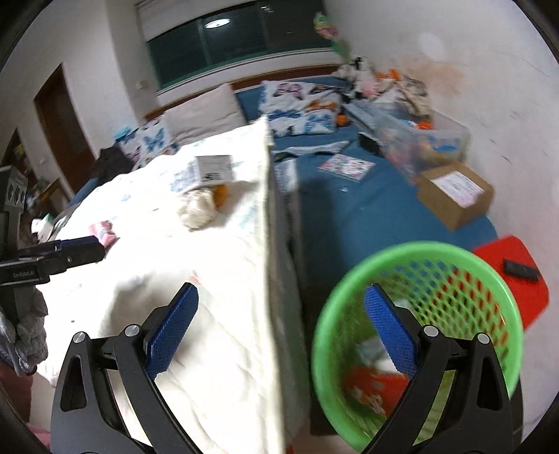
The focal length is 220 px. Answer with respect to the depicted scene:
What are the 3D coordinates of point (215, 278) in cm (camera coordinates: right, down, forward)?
(-7.2, 5.8, 22.5)

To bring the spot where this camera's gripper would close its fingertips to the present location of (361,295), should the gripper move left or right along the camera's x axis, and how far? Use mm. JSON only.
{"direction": "right", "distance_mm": 98}

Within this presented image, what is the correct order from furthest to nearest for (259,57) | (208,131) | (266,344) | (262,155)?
1. (259,57)
2. (208,131)
3. (262,155)
4. (266,344)

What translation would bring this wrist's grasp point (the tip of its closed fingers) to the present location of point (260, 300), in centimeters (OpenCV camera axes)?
(-2.1, 3.5, 6.6)

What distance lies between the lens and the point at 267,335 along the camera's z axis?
0.17m

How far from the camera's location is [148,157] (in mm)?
1468

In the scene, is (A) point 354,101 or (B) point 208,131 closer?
(A) point 354,101

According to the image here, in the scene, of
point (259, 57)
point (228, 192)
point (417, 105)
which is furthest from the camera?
point (259, 57)

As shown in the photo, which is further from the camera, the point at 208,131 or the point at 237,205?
the point at 208,131

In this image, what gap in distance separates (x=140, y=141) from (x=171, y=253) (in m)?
1.72

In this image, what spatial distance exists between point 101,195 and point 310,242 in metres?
0.74

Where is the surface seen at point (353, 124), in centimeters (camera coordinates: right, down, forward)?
(51.0, -71.1, 134.6)

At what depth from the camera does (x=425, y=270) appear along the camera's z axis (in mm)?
248

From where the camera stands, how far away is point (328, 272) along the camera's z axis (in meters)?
0.56

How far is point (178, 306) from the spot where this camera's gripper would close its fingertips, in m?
0.07

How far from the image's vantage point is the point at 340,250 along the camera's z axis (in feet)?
1.97

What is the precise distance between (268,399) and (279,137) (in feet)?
4.69

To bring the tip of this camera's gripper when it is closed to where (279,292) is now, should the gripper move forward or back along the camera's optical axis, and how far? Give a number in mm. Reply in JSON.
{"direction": "forward", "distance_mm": 88}

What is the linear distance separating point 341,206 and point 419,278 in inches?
19.30

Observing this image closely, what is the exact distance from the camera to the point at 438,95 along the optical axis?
64.8 cm

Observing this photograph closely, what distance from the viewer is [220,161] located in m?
0.29

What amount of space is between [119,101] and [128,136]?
1.397 feet

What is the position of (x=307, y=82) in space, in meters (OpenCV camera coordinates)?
(0.196, -1.067, 1.353)

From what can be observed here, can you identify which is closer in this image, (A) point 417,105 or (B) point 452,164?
(B) point 452,164

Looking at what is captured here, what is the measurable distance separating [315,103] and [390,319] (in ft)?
5.02

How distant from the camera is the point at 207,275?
230 millimetres

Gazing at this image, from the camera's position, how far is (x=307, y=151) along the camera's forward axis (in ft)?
3.56
